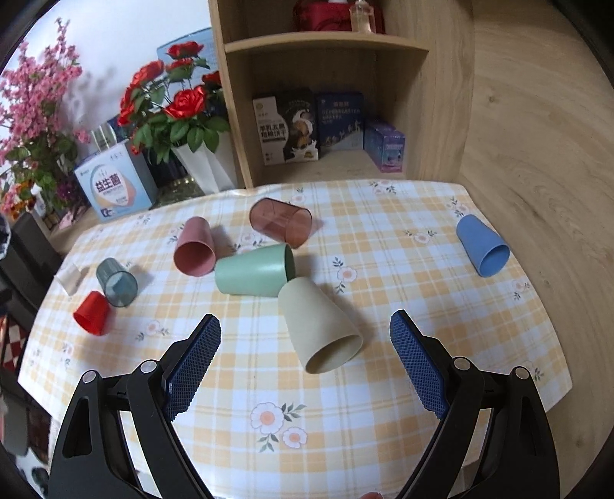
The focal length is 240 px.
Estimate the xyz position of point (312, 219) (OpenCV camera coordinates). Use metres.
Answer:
(0.020, -0.069, 0.459)

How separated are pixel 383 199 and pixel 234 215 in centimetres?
32.6

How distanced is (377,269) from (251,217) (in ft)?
0.76

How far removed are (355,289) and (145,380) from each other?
1.006 ft

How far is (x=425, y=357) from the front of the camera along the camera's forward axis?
7.5 centimetres

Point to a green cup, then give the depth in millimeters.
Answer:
(253,271), 302 millimeters

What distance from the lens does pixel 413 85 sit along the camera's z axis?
1.362 feet

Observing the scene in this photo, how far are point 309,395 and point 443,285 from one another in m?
0.25

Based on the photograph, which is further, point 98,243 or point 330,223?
point 98,243

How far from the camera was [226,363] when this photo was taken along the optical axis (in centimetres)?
27.3

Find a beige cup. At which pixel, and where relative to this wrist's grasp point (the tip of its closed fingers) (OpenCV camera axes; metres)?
[319,324], offset (0.015, 0.034, 0.104)

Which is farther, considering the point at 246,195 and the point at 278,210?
the point at 246,195

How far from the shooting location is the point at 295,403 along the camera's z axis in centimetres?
23.3

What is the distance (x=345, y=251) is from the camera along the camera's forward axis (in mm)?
391

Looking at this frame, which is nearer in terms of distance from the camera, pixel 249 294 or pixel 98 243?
pixel 249 294

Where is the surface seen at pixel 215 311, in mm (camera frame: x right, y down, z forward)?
(-129, 83, 330)

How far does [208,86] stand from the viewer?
1.367 ft

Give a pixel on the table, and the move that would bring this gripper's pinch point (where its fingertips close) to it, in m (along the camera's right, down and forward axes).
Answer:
[403, 388], offset (0.117, 0.120, 0.100)

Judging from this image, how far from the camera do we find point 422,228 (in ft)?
1.37

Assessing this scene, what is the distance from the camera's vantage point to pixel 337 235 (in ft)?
1.38
